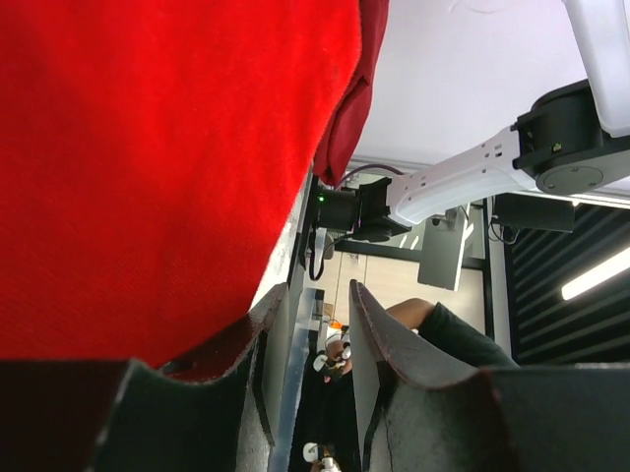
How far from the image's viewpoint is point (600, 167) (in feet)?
1.165

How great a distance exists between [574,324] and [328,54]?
3.094m

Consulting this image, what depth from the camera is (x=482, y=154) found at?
1.443ft

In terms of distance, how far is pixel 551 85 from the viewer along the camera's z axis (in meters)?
0.695

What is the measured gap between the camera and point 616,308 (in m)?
2.338

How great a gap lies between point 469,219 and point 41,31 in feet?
3.543

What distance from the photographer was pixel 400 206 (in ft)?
1.741

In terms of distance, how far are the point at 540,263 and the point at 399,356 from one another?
10.946 ft

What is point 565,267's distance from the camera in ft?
8.953

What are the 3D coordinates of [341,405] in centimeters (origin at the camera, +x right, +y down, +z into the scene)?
(5.9, 48.4, 110.4)

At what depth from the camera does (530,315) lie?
9.742 feet

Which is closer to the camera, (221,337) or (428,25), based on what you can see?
(221,337)

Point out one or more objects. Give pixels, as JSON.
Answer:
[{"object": "red fabric", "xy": [148, 157]}]

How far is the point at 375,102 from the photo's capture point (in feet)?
2.571

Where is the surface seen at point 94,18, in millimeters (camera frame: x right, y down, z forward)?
(-47, -45, 78)

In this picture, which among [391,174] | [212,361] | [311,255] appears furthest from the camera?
[391,174]

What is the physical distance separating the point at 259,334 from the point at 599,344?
2992 mm

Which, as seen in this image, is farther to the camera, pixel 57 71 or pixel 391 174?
pixel 391 174
